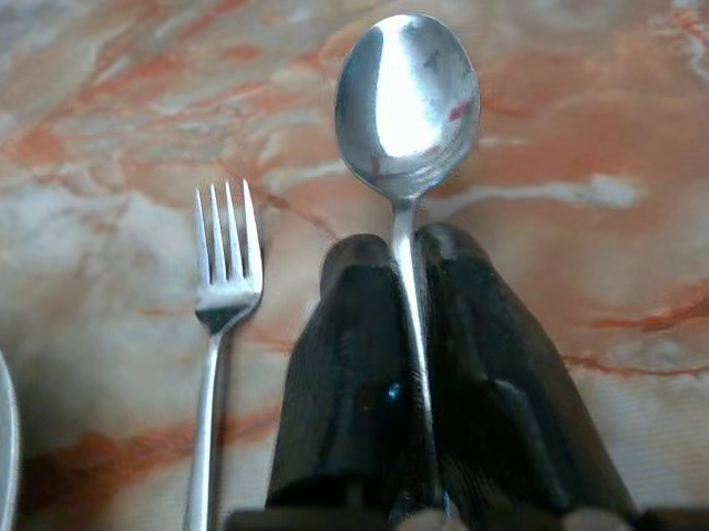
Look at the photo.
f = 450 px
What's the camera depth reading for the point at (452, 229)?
~3.9 inches
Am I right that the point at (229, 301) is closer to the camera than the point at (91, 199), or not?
Yes
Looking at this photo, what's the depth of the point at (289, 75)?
~9.4 inches
